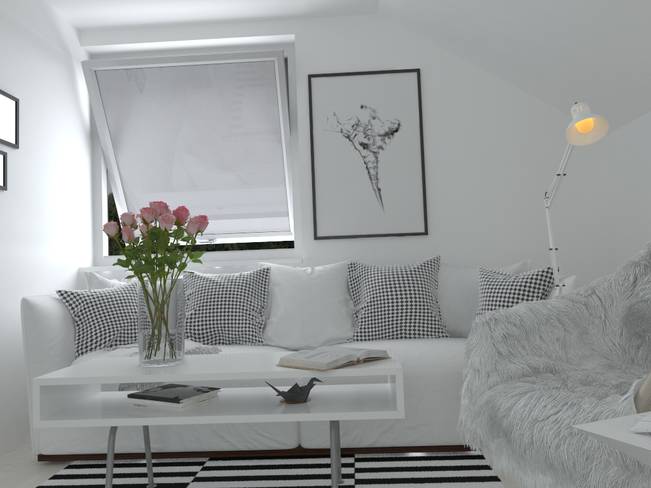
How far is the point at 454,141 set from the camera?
3.59 m

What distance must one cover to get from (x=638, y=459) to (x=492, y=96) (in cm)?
296

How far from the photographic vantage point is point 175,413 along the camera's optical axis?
1.86 m

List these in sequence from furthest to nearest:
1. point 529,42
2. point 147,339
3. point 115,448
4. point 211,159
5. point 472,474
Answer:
point 211,159 > point 529,42 > point 115,448 > point 472,474 > point 147,339

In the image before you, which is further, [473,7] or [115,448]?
[473,7]

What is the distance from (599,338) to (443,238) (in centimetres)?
176

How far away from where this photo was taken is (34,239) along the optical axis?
10.2ft

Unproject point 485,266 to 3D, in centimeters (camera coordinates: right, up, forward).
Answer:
(100, -14, 354)

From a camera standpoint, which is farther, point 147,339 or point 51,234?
point 51,234

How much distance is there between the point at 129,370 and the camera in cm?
194

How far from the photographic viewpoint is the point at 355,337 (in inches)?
116

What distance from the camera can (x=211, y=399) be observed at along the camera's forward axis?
2008 millimetres

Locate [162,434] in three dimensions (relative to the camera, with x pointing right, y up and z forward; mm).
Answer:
(-725, -849, 2507)

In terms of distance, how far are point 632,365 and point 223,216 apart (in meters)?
2.94

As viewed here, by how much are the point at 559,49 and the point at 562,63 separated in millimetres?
132

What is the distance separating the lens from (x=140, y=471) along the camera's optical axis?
2.42m

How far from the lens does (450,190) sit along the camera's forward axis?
3.58m

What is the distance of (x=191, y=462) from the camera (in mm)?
2505

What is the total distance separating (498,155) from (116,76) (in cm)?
251

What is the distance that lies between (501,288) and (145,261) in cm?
166

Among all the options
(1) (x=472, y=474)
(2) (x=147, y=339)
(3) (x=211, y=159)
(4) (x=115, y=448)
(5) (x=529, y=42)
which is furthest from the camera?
(3) (x=211, y=159)

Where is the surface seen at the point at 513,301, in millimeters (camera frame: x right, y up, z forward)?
(886, -271, 2659)

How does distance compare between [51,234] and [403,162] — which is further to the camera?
[403,162]
